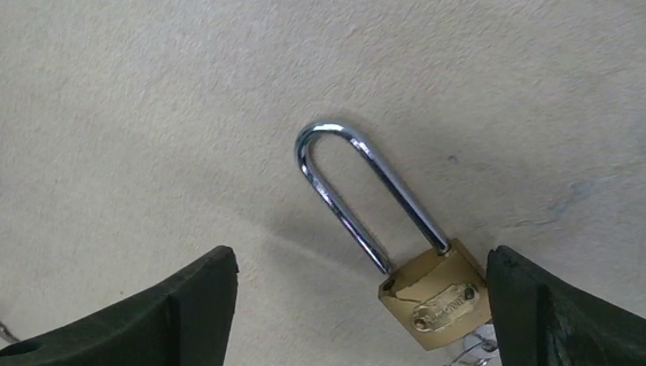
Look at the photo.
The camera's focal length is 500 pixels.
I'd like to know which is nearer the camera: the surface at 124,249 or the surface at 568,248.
surface at 568,248
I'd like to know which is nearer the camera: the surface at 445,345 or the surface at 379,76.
surface at 379,76
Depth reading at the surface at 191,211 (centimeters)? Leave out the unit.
17.2
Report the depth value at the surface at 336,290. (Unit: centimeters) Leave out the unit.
17.1
